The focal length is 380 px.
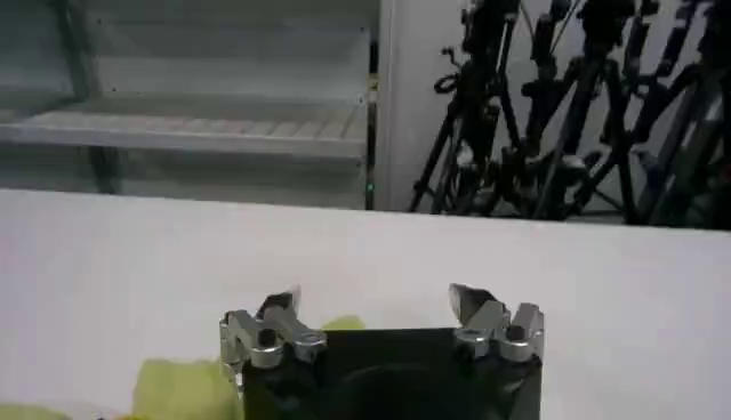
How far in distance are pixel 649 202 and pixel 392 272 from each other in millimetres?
1047

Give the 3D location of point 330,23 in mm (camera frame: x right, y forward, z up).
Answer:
(-110, 1046, 538)

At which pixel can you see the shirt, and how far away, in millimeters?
[184,389], 208 millimeters

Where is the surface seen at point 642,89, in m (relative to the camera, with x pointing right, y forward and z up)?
(0.735, 1.009, 0.344)

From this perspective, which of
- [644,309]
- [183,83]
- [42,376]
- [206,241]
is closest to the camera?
[42,376]

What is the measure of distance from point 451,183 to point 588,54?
1.418 feet

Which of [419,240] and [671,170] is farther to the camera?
[671,170]

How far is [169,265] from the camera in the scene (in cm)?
30.9

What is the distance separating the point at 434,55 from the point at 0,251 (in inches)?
44.41

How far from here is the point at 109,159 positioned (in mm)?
1247

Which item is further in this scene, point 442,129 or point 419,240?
point 442,129

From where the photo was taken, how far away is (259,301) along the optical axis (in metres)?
0.274

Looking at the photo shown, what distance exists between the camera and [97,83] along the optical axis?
1.169 m

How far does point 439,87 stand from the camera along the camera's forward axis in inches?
40.58

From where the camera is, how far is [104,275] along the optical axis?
29.5 cm

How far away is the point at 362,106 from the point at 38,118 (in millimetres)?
839

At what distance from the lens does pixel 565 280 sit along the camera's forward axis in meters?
0.305

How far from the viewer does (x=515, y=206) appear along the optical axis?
101.3cm
